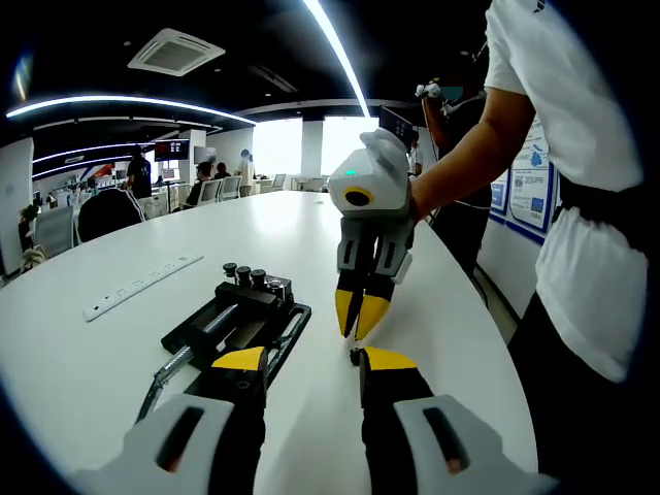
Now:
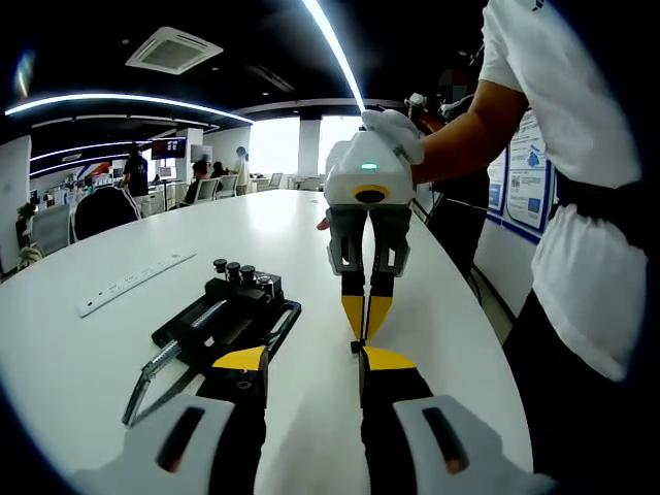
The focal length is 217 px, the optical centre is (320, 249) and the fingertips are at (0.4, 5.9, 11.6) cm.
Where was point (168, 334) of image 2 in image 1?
[180, 340]
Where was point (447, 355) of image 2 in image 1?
[453, 355]
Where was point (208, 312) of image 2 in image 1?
[220, 317]
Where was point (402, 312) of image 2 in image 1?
[405, 313]
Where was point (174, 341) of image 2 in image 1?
[187, 347]
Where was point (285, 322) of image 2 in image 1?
[295, 325]
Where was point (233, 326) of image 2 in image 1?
[245, 330]
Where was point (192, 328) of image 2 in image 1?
[204, 333]
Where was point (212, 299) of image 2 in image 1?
[223, 304]
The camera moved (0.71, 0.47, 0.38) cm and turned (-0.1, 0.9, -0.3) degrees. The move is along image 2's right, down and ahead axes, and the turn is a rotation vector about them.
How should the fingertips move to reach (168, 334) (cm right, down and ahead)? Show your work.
Match in image 1: (180, 340)
Lens distortion: too large to triangulate
Depth by eye ~ 15.1 cm
Right of the camera ~ -13.8 cm
Down from the camera ~ 7.7 cm
From the fingertips = (right, down, depth) - fingertips = (-13.8, 7.7, 15.1) - (0.4, 5.9, 11.6) = (-14.2, 1.8, 3.5) cm
Between the fingers? no
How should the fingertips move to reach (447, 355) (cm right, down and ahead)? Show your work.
Match in image 1: (453, 355)
Lens distortion: too large to triangulate
Depth by eye ~ 19.8 cm
Right of the camera ~ 14.7 cm
Down from the camera ~ 12.2 cm
From the fingertips = (right, down, depth) - fingertips = (14.7, 12.2, 19.8) - (0.4, 5.9, 11.6) = (14.3, 6.3, 8.2) cm
Between the fingers? no
